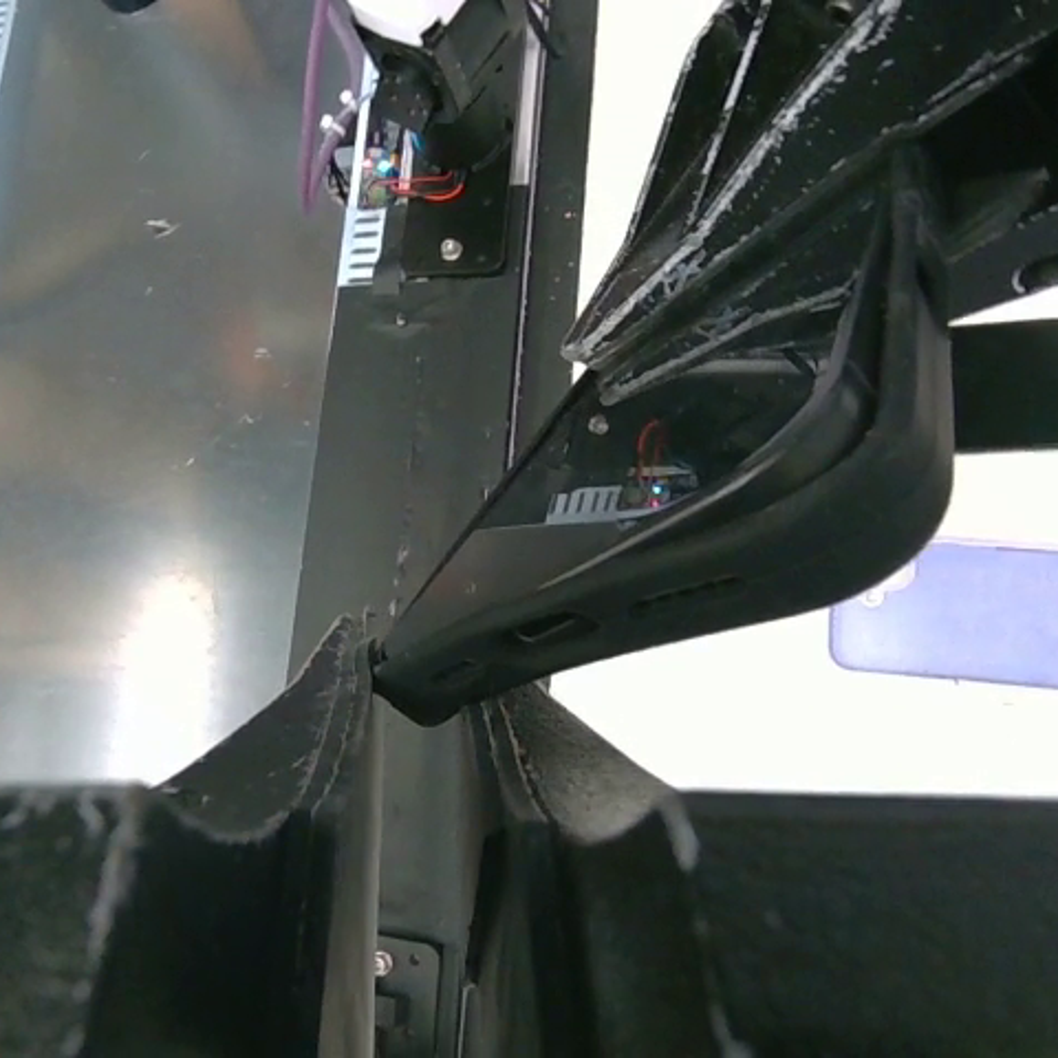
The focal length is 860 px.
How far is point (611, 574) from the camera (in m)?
0.103
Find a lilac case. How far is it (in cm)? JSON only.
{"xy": [995, 616], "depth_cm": 43.5}
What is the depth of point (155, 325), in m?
0.613
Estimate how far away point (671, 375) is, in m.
0.173
